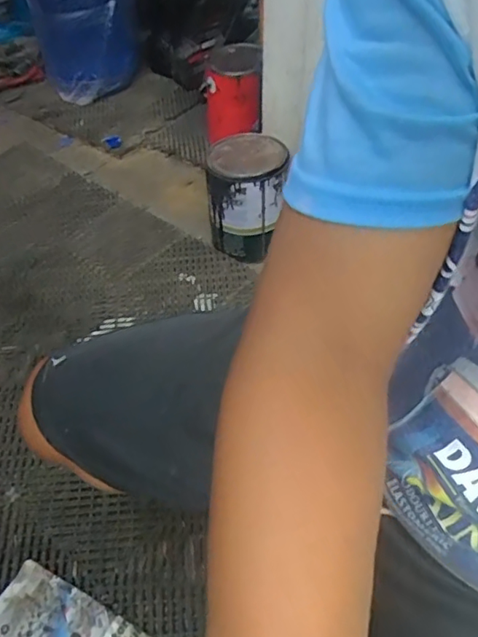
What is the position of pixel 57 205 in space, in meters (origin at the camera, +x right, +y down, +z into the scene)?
(-0.427, -0.267, 1.256)

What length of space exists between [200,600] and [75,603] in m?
0.164

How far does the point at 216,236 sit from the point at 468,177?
0.897m

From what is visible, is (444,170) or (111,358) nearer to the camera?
(444,170)

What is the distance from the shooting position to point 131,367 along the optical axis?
0.516m

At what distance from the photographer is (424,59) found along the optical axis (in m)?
0.217

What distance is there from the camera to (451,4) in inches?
8.02

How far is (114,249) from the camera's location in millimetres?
1141

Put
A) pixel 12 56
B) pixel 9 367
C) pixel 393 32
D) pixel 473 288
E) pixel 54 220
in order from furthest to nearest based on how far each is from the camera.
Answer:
pixel 12 56 > pixel 54 220 > pixel 9 367 > pixel 473 288 > pixel 393 32

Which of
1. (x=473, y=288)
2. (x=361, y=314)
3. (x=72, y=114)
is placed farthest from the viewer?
(x=72, y=114)

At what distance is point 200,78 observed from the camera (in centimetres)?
155.6

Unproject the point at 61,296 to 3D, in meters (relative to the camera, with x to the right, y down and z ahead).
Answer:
(-0.355, -0.045, 1.071)

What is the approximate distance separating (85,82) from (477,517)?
4.937 ft

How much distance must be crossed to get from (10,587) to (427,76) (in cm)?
78.2

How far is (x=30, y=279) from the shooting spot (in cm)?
109.8

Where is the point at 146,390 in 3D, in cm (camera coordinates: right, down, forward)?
(-8.7, 6.7, 50.8)

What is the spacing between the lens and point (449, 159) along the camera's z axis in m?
0.228

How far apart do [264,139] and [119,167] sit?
476 millimetres

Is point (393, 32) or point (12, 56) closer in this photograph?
point (393, 32)

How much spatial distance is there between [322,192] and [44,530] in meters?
0.715

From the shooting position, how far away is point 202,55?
1.538 m

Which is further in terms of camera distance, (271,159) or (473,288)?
(271,159)

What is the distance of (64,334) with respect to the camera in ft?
3.309
